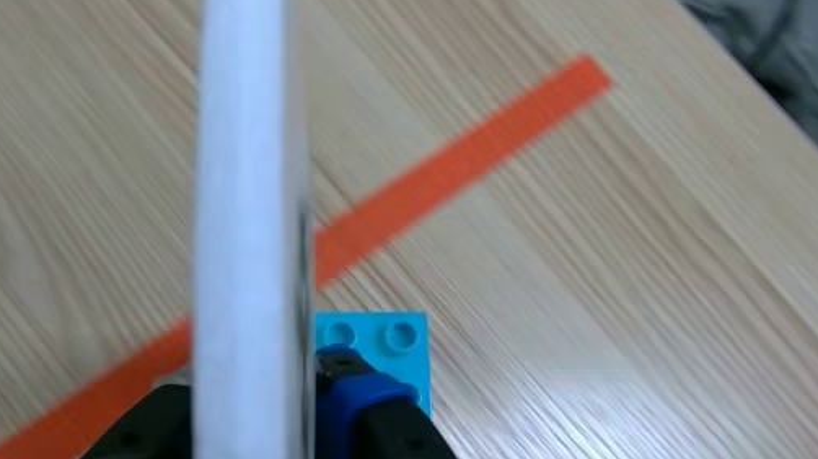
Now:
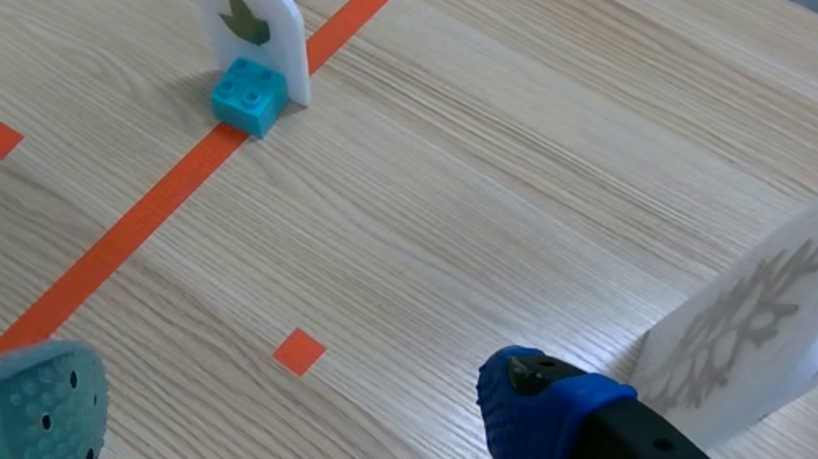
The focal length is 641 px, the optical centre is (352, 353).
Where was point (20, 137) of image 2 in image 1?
out of view
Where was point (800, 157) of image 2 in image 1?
out of view
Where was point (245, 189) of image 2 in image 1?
out of view
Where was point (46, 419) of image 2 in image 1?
on the gripper
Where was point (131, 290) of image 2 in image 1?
out of view
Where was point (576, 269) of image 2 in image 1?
out of view
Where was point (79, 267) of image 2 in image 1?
out of view
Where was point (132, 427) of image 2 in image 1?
out of view
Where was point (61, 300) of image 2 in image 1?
out of view
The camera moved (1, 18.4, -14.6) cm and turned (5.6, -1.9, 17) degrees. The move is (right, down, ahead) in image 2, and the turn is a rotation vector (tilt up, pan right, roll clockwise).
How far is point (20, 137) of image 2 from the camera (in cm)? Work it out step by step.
Same point in image 1: out of view, so can't triangulate
Depth ≈ 36.5 cm
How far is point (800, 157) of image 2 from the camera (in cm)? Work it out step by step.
Same point in image 1: out of view, so can't triangulate
Depth ≈ 38.7 cm
